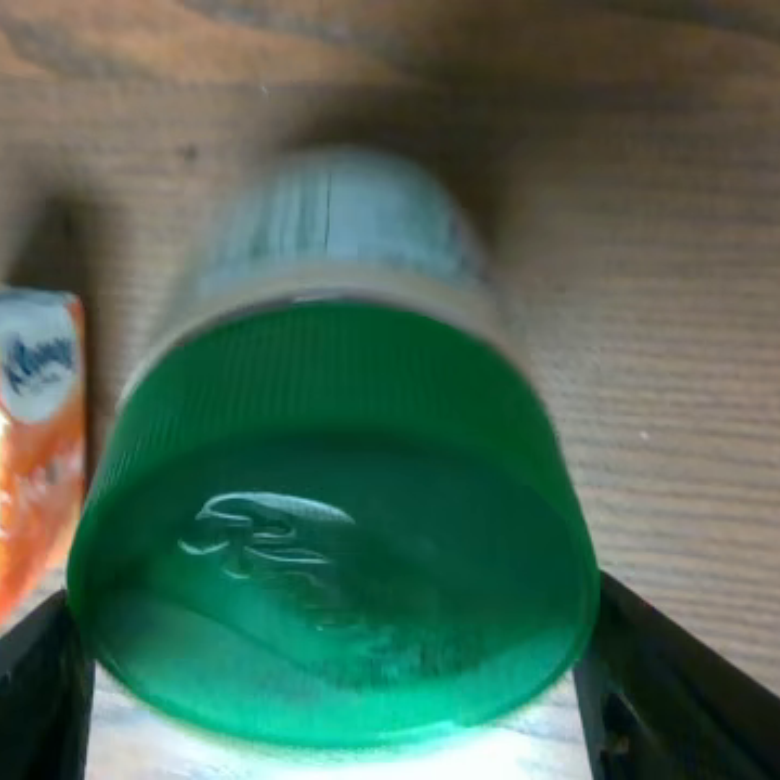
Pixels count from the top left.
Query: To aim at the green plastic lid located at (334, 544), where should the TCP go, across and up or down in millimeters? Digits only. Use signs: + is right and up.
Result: (+2, +21)
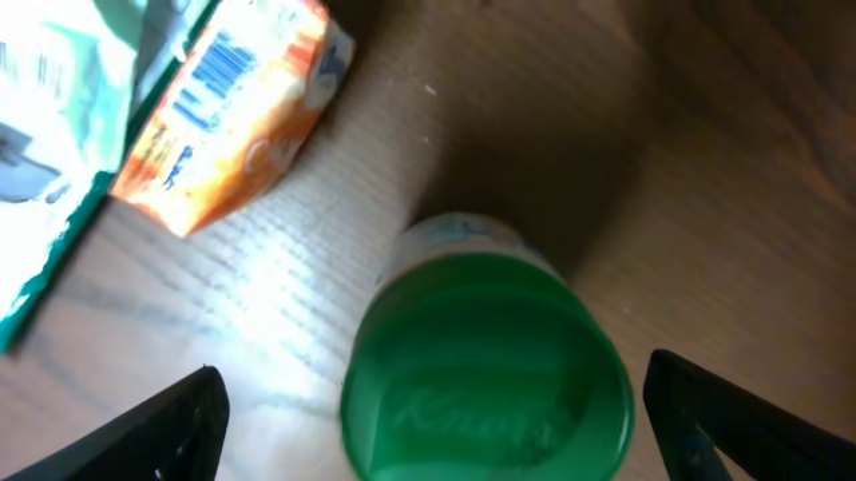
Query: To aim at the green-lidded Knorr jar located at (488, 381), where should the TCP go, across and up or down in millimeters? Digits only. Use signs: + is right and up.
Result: (+14, +6)
